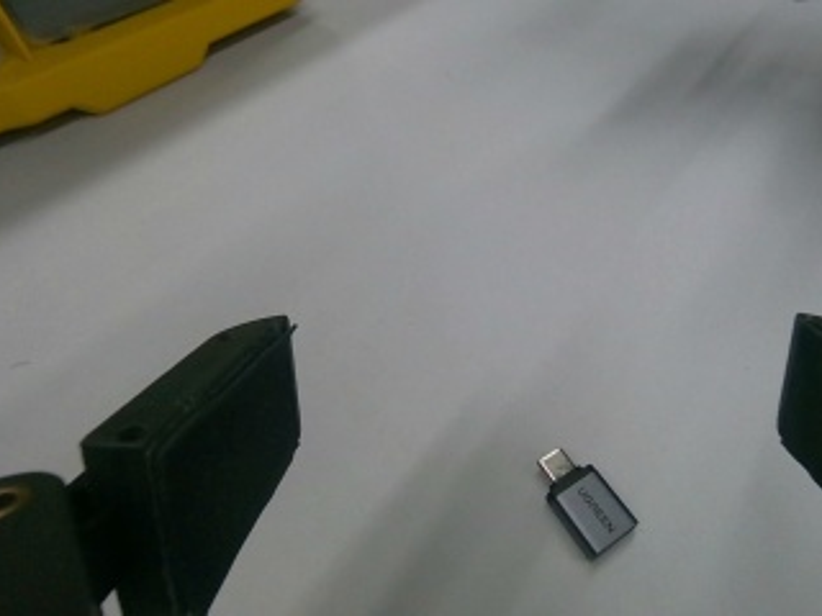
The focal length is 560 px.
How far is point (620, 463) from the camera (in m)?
0.150
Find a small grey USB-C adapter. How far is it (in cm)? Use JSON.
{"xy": [589, 501], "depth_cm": 13.8}
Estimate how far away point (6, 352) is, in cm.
16.1
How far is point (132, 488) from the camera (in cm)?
5.8
